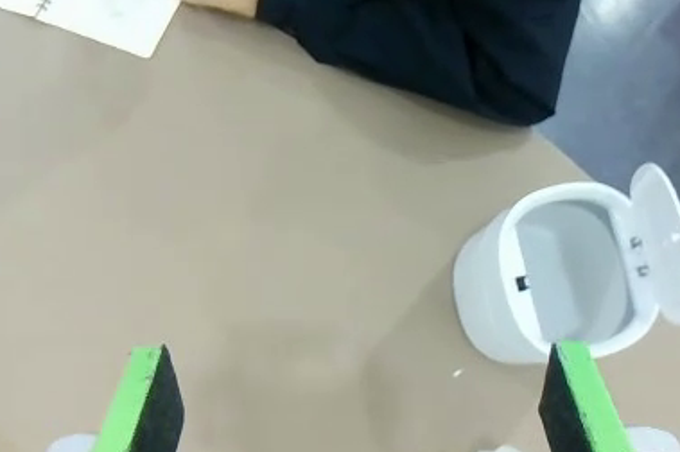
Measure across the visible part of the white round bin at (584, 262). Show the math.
Actual size ≈ 13.2 cm
Edge pixels: (552, 186), (595, 355)
Size in the image = √((595 - 552)² + (355 - 186)²) = 174 px
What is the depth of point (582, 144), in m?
1.703
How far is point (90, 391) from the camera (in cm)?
50.4
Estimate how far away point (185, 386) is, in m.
0.524
